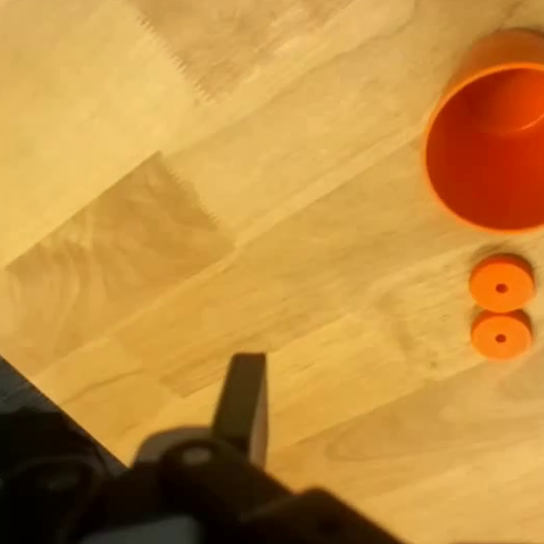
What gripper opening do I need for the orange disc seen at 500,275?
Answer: 3.7 centimetres.
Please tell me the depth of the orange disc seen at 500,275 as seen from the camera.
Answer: 44.2 centimetres.
